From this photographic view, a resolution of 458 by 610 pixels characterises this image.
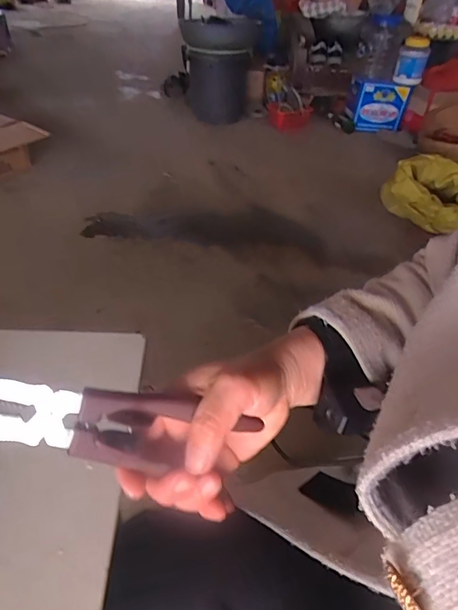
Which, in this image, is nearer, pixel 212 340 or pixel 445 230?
pixel 212 340

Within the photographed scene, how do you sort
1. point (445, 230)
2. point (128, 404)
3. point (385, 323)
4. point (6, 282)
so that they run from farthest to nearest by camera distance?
1. point (445, 230)
2. point (6, 282)
3. point (385, 323)
4. point (128, 404)

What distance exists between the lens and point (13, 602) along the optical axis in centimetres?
27.1

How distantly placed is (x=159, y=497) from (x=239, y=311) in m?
1.10

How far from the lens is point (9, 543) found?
299 mm

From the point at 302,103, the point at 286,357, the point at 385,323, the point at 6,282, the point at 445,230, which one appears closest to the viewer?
the point at 286,357

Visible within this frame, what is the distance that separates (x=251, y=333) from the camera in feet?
4.32

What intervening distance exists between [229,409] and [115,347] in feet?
0.80

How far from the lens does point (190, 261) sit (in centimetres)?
156.2

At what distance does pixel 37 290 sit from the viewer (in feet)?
4.86

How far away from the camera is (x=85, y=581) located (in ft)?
0.93

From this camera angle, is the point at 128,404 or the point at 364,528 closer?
the point at 128,404

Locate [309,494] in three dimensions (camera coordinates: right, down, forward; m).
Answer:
(0.081, 0.192, 0.444)

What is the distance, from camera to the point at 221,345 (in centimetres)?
127.1

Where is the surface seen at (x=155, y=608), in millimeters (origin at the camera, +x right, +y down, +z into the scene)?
(-63, 257, 367)

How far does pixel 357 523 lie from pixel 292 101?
272.1 centimetres

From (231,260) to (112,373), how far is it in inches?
46.01

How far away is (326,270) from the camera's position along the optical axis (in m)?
1.58

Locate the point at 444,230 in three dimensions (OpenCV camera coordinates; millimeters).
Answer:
(820, -284, 1678)

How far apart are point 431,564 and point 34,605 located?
0.25 meters

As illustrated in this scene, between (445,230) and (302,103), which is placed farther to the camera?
(302,103)

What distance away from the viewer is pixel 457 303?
24.7 centimetres

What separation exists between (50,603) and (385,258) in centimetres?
157.0
